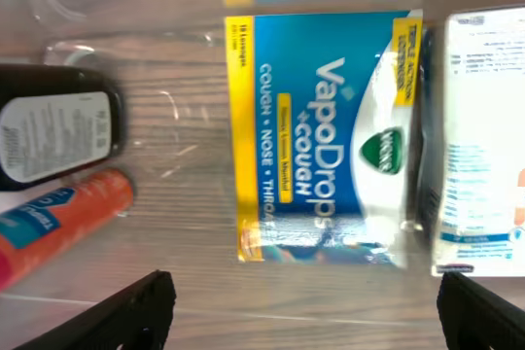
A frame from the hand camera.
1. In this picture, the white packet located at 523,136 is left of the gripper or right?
right
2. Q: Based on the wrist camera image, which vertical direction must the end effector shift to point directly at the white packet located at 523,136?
up
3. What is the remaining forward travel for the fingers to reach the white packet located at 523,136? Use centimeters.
3.8
